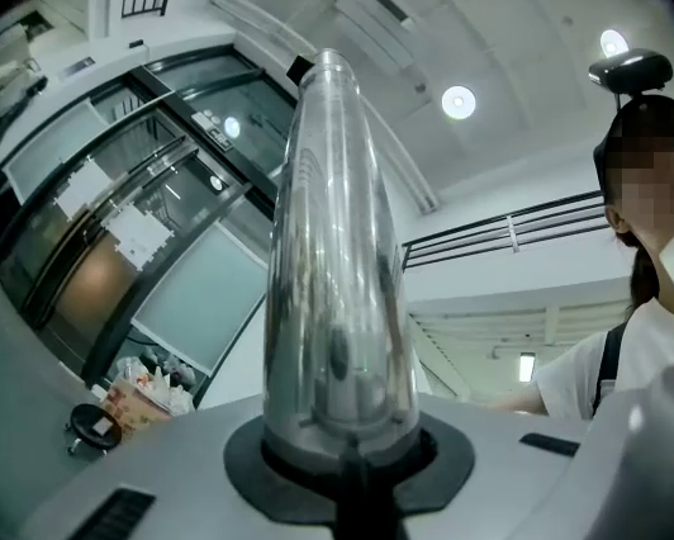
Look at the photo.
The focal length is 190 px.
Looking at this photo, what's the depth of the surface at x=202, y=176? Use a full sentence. The camera is separated from the surface at x=202, y=176 by 5.7 ft.
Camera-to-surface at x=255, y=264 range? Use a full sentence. The surface at x=255, y=264 appears at a camera distance of 6.6 ft.
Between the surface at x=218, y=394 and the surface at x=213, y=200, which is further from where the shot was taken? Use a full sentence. Comparing the surface at x=218, y=394 and the surface at x=213, y=200, the more distant object is the surface at x=213, y=200.
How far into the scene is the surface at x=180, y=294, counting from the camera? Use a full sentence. The image puts the surface at x=180, y=294 at a depth of 4.9 ft.
